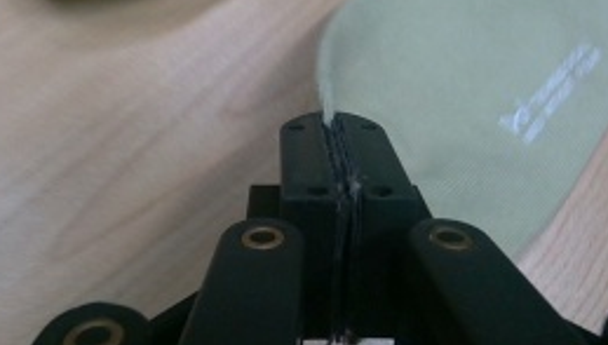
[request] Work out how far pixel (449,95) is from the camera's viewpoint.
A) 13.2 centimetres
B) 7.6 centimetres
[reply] A)
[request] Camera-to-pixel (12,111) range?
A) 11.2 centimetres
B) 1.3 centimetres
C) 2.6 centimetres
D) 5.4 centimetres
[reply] A)
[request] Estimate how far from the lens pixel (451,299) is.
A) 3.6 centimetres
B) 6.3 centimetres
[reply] B)
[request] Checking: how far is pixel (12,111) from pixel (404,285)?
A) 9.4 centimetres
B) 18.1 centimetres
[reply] A)
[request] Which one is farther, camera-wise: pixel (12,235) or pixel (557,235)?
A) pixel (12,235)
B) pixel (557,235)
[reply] B)
